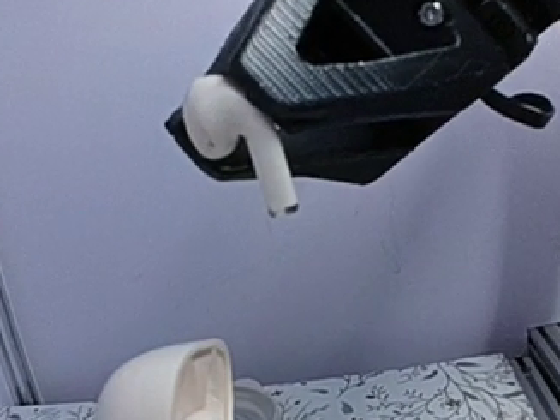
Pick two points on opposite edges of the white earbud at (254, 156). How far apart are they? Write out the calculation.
True size ≈ 3.0 cm
Endpoints: (189, 91), (296, 199)
Size in pixels = √((296 - 189)² + (199 - 91)²) = 152 px
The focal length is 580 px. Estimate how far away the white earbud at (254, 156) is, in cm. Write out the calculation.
Distance = focal length · true size / size in pixels = 580 · 3.0 / 152 = 11.4 cm
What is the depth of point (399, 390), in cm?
63.2
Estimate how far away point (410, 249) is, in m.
0.71
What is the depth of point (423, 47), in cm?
14.2
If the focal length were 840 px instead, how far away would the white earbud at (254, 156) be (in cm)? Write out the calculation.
Distance = focal length · true size / size in pixels = 840 · 3.0 / 152 = 16.6 cm
